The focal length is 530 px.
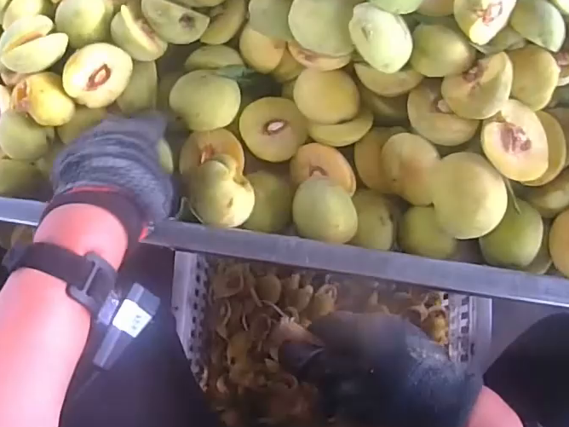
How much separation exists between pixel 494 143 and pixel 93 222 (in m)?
0.306

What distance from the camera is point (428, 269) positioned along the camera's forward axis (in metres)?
0.399

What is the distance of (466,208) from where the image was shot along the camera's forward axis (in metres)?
0.386

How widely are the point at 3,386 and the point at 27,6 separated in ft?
1.166

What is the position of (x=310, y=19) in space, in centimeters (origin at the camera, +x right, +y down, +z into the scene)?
(2.6, -15.0, 39.4)

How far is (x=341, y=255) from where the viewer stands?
1.336ft

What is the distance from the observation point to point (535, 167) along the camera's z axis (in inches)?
15.20

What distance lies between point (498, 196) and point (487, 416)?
0.542 feet

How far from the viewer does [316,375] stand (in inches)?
13.94

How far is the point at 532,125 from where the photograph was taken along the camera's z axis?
38.9 centimetres

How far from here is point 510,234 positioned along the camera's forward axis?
0.418 meters

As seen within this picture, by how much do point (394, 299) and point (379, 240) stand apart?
25.2cm

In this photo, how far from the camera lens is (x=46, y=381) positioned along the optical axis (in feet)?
0.959

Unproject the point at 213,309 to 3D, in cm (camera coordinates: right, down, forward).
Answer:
(-8.7, 12.0, 64.6)

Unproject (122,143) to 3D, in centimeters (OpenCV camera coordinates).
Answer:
(-12.3, -5.5, 38.7)

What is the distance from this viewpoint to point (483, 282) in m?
0.398
